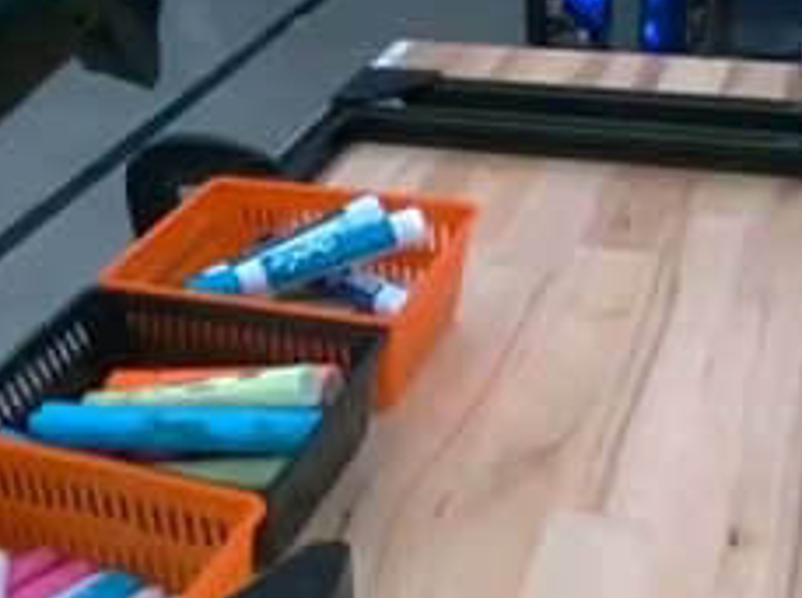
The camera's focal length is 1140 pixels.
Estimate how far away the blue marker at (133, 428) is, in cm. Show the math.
True size ~ 11.0 cm
Endpoints: (29, 426), (309, 432)
Size in the image = sqrt((309 - 29)**2 + (432 - 426)**2) = 280 px
Distance from the camera = focal length * true size / size in the image = 1140 * 11.0 / 280 = 44.8 cm
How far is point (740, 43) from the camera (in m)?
2.69
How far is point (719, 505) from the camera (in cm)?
46.2
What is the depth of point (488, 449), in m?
0.50
